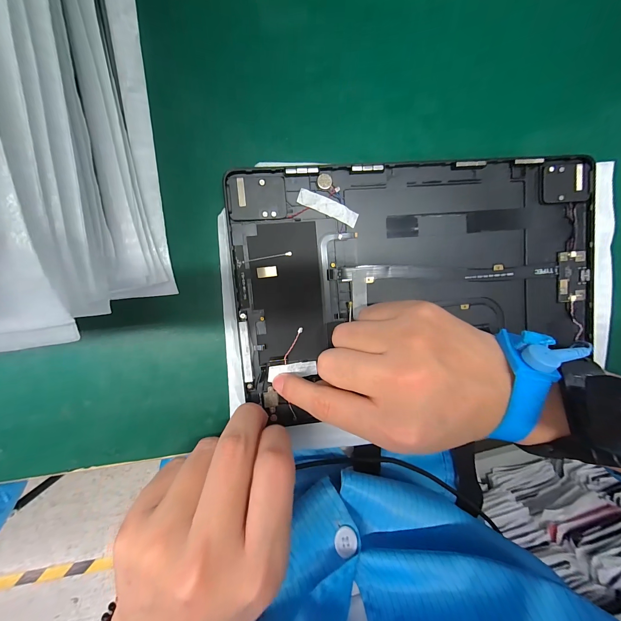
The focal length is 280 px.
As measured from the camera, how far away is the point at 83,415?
0.177m

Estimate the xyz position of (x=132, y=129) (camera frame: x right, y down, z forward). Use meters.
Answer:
(-0.105, -0.108, 0.163)

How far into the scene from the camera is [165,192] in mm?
173

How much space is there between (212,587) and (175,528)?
1.07 inches

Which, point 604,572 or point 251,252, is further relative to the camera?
point 604,572

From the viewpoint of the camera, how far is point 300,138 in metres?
0.182

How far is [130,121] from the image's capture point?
16.3 cm

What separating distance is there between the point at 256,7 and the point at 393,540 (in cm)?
39.8

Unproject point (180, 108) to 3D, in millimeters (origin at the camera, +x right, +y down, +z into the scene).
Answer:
(-83, -130, 177)

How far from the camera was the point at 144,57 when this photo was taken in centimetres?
16.9

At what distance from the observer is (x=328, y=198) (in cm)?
18.0

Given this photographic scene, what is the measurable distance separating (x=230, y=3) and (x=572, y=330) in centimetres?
32.5

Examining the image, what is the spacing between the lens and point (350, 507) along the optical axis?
240 mm

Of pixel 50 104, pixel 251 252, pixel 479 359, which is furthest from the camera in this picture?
pixel 251 252

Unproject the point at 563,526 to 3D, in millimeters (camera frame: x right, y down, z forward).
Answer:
(605, 516, 659)

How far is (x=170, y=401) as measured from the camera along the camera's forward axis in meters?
0.186

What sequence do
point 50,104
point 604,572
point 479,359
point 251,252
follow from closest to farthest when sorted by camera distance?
1. point 50,104
2. point 479,359
3. point 251,252
4. point 604,572

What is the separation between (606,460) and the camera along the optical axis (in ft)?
0.437

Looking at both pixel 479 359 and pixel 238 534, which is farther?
pixel 479 359

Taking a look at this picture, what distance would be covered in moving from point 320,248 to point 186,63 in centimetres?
14.3

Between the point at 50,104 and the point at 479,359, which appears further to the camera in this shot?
the point at 479,359

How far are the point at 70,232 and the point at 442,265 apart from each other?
0.201 metres

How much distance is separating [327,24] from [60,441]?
12.66 inches
